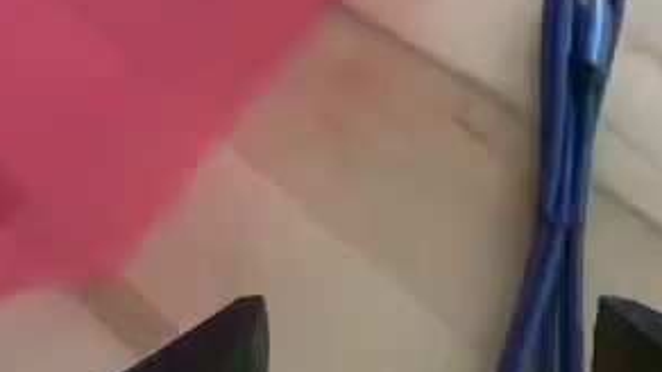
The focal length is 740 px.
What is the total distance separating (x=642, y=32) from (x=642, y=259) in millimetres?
62

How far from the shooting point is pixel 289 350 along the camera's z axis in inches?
7.28

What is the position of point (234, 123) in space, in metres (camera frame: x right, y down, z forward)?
(-0.025, -0.017, 0.200)

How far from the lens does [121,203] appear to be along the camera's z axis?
197mm

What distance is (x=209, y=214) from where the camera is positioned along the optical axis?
7.67 inches

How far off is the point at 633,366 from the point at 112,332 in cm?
13.8

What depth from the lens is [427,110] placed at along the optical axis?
197 millimetres

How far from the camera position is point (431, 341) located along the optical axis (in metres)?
0.182

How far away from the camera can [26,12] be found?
0.697 feet

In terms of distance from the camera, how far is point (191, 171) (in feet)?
0.649

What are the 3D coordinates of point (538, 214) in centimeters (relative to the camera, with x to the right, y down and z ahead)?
(5.3, 0.7, 18.5)

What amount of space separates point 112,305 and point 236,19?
0.083 meters

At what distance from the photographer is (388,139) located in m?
0.196

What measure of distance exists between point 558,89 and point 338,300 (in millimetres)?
79

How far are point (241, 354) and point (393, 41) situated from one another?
132 mm

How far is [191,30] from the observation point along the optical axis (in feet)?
0.679

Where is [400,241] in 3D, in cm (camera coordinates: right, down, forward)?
(1.8, 1.4, 18.9)

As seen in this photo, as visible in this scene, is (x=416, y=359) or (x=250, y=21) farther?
(x=250, y=21)
